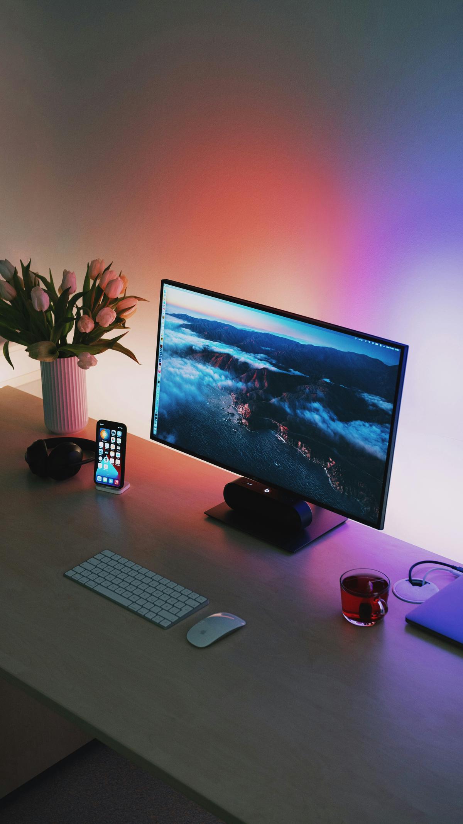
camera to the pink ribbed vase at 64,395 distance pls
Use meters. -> It's about 2.713 meters away.
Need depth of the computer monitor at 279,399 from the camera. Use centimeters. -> Somewhere near 232.4 centimeters.
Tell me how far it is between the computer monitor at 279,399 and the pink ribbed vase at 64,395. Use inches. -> That's roughly 24.7 inches.
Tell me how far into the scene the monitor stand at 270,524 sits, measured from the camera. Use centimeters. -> The camera is 240.8 centimeters from the monitor stand at 270,524.
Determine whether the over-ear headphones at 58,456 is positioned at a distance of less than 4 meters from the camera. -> yes
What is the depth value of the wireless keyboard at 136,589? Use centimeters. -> Somewhere near 219.1 centimeters.
